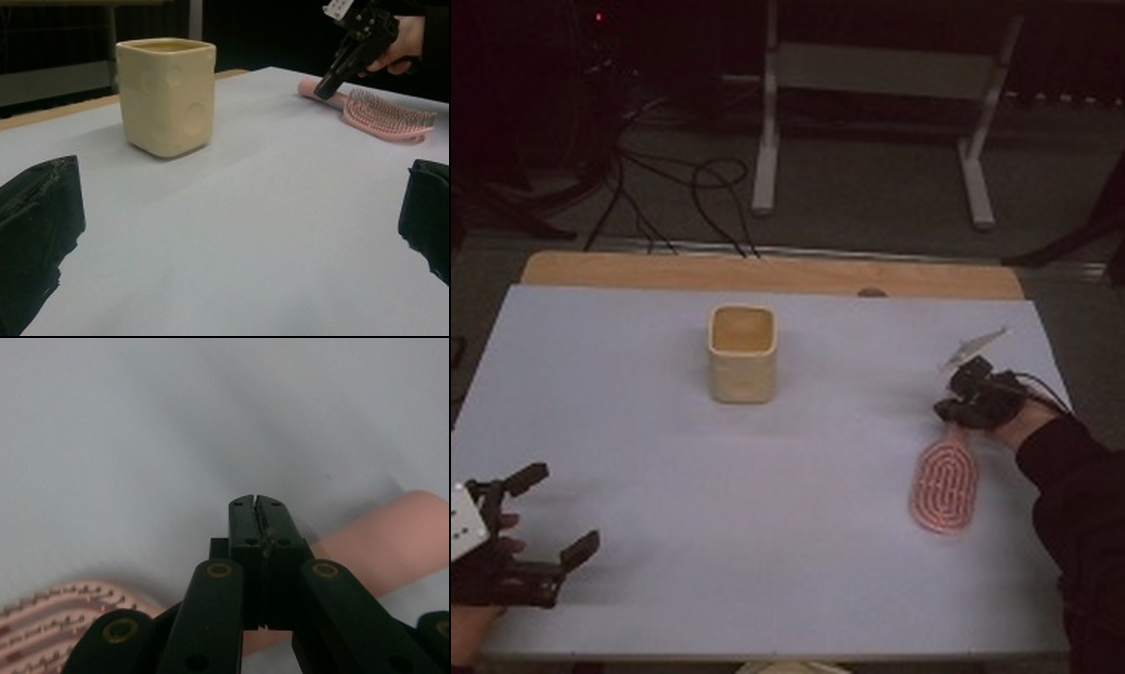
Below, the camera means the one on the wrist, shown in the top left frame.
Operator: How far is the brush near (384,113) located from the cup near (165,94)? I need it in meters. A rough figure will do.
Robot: It's about 0.32 meters.
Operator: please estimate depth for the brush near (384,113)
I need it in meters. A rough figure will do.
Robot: Looks like 0.45 meters.
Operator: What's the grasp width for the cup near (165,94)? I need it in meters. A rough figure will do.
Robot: Somewhere near 0.10 meters.
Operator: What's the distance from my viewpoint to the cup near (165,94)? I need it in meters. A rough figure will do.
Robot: Somewhere near 0.30 meters.
